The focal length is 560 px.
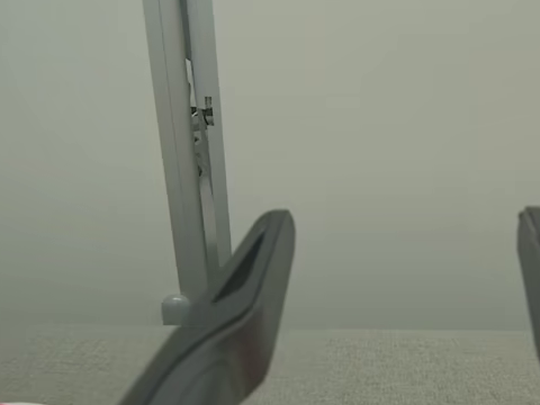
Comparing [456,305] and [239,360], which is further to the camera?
[456,305]

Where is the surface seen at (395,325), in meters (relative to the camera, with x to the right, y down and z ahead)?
(0.164, 0.162, 0.741)

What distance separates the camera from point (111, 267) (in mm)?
788

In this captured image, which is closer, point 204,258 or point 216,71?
point 216,71

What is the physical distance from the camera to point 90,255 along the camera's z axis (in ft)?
2.586

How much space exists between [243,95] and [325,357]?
1.155ft

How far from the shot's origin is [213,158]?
711mm

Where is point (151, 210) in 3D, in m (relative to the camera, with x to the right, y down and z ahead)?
(-0.143, 0.008, 0.748)

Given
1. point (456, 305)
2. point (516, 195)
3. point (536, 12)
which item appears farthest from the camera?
point (456, 305)

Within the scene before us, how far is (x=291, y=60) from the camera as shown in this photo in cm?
64.3

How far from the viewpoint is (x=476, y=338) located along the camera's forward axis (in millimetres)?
430

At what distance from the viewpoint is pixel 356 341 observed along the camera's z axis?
1.459 feet

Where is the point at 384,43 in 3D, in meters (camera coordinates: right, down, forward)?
(0.127, -0.180, 0.609)

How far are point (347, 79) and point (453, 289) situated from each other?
303 millimetres

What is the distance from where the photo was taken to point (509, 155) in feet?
2.037

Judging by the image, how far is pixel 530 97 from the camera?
589mm

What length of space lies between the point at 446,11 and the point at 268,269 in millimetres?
566

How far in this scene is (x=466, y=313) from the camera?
2.333 ft

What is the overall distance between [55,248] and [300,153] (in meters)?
0.341

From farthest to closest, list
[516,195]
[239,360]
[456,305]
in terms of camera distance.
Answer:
1. [456,305]
2. [516,195]
3. [239,360]

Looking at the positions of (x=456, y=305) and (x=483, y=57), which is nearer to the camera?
(x=483, y=57)

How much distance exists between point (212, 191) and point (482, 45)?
37.4 centimetres

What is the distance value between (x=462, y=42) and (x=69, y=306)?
610 mm
